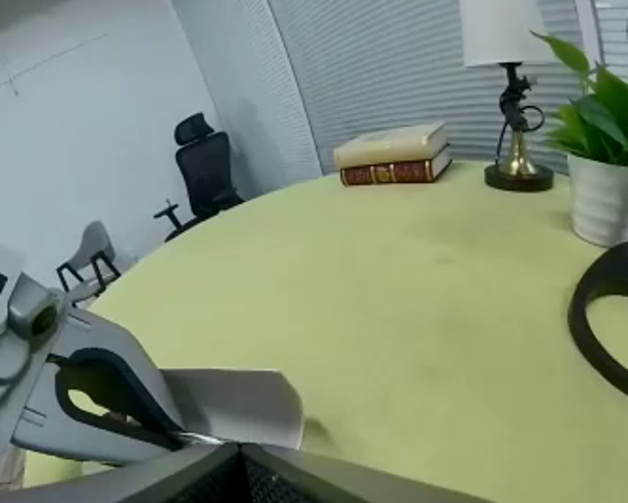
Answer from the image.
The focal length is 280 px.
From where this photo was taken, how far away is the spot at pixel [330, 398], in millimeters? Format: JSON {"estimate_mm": 192}
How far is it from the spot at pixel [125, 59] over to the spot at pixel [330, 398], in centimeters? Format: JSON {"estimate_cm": 251.7}
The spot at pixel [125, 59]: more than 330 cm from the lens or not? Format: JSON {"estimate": false}
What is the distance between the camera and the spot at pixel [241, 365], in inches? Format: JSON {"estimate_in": 9.3}
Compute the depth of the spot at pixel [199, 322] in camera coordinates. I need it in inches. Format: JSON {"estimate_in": 12.4}
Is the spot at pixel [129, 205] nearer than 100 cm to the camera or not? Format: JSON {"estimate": false}
